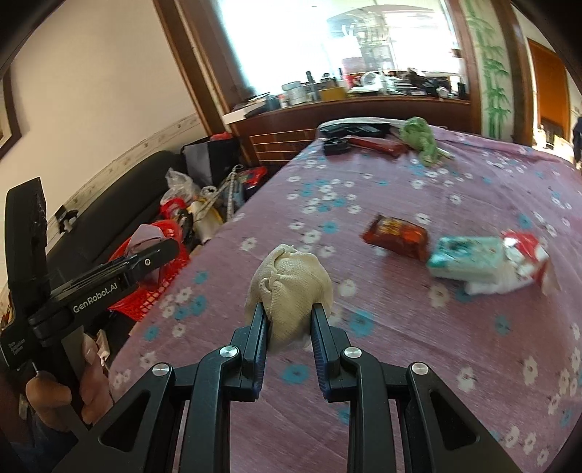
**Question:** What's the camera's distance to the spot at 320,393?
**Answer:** 15.1 cm

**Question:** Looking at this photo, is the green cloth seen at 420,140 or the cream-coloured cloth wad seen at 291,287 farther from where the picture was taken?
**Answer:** The green cloth

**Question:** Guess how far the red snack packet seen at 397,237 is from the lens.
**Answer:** 21.2 cm

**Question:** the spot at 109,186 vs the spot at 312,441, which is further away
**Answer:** The spot at 109,186

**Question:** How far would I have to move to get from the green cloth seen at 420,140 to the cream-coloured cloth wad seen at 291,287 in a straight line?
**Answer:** 45.4 cm

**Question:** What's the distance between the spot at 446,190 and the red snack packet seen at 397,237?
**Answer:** 17.2 cm

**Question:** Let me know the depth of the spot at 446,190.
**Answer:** 27.7 cm

